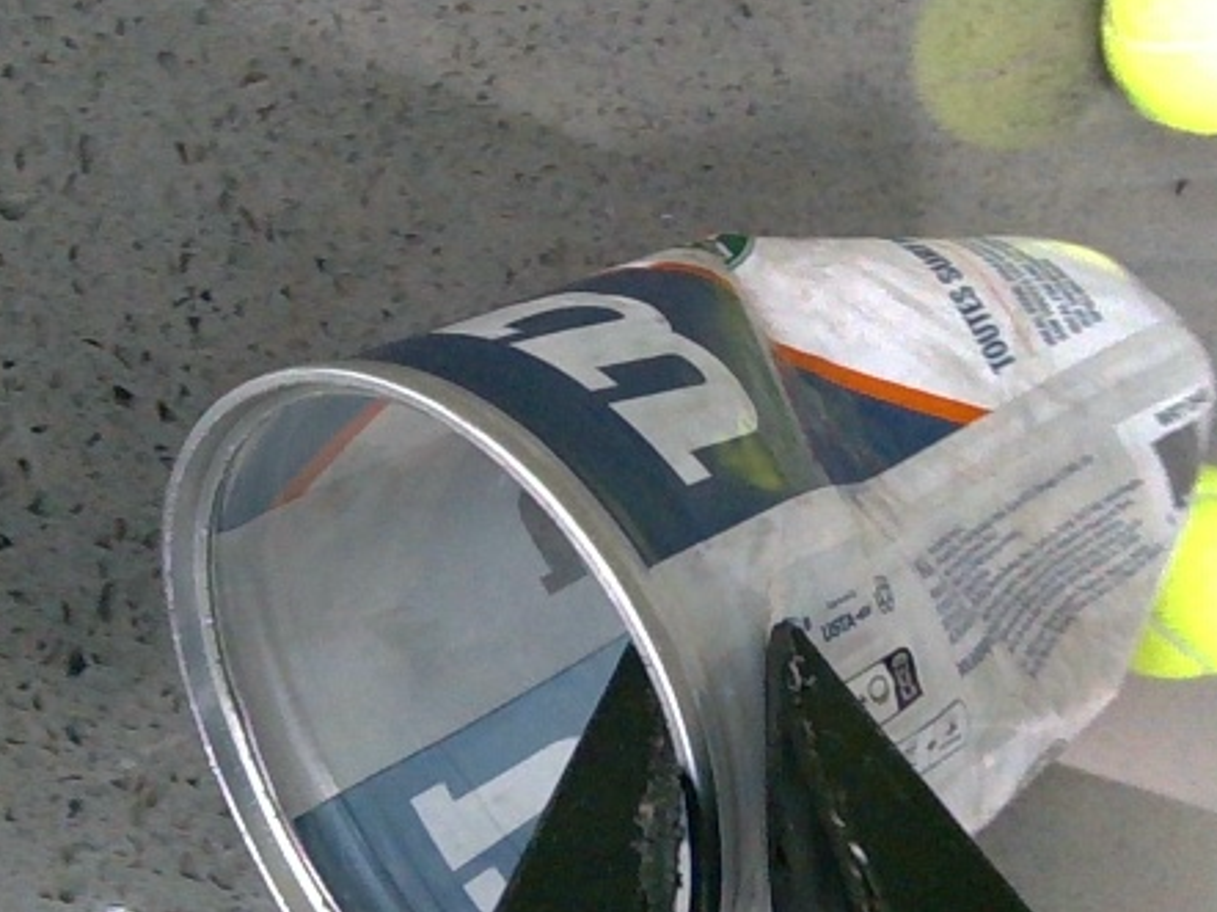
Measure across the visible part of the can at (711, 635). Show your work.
True size ~ 15.2 cm
Edges: (223, 786), (1189, 489)
Apparent size = sqrt((1189 - 223)**2 + (786 - 489)**2) = 1011 px
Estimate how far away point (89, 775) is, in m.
0.134
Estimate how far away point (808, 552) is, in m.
0.110
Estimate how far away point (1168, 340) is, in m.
0.188
